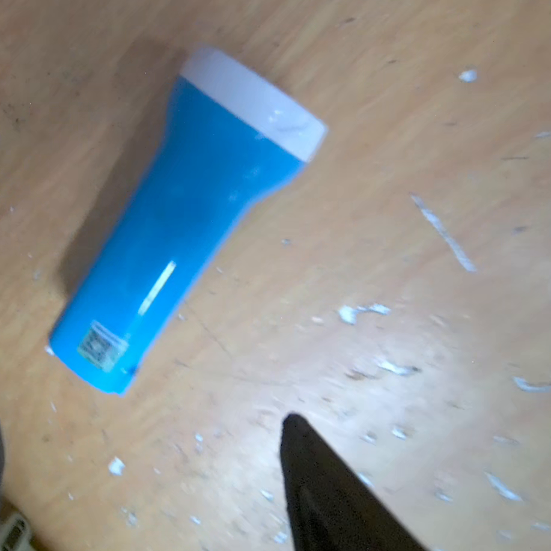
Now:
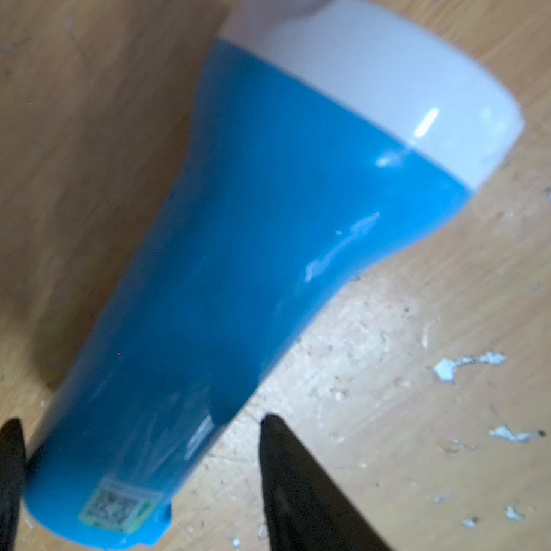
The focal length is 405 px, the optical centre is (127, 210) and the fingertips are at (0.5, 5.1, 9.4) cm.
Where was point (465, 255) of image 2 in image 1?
[359, 234]
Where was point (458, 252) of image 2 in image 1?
[354, 231]
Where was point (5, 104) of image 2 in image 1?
[73, 112]
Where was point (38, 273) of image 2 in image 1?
[81, 222]
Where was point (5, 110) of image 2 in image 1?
[73, 116]
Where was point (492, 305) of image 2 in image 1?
[378, 270]
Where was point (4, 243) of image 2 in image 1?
[61, 200]
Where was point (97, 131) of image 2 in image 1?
[128, 133]
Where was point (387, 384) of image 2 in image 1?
[306, 323]
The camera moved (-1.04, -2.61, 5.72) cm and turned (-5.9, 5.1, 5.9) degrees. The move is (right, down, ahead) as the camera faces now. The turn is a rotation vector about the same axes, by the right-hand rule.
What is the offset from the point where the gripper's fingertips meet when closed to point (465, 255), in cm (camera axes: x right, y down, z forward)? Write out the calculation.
Match in image 1: (359, 234)
Lens distortion: small
Without the rotation = (359, 234) rotated by (5.9, -5.1, -5.9) degrees = (313, 171)
Parallax in x = 313 - 465 = -152 px
Pixels from centre = 313 - 127 = 186 px
Depth = (focal length * move right - pixels from centre * move ahead) / parallax = (405 * (-1.04) - 186 * 5.72) / (-152) = (-421.2 - 1063.92) / (-152) = -1485.12 / (-152) = 9.8 cm
Right of the camera = (x - centre x) * depth / focal length = (465 - 127) * 9.8 / 405 = 8.2 cm
Down from the camera = (y - centre y) * depth / focal length = (255 - 210) * 9.8 / 405 = 1.1 cm
From the fingertips = (right, down, depth) - fingertips = (8.2, 1.1, 9.8) - (0.5, 5.1, 9.4) = (7.7, -4.0, 0.4) cm
Is that point where the fingertips would close? no
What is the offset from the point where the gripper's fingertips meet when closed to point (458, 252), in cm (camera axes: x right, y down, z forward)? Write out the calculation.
Match in image 1: (354, 231)
Lens distortion: small
Without the rotation = (354, 231) rotated by (5.9, -5.1, -5.9) degrees = (308, 169)
Parallax in x = 308 - 458 = -150 px
Pixels from centre = 308 - 127 = 181 px
Depth = (focal length * move right - pixels from centre * move ahead) / parallax = (405 * (-1.04) - 181 * 5.72) / (-150) = (-421.2 - 1035.32) / (-150) = -1456.52 / (-150) = 9.7 cm
Right of the camera = (x - centre x) * depth / focal length = (458 - 127) * 9.7 / 405 = 7.9 cm
Down from the camera = (y - centre y) * depth / focal length = (252 - 210) * 9.7 / 405 = 1.0 cm
From the fingertips = (right, down, depth) - fingertips = (7.9, 1.0, 9.7) - (0.5, 5.1, 9.4) = (7.4, -4.1, 0.3) cm
Is that point where the fingertips would close? no
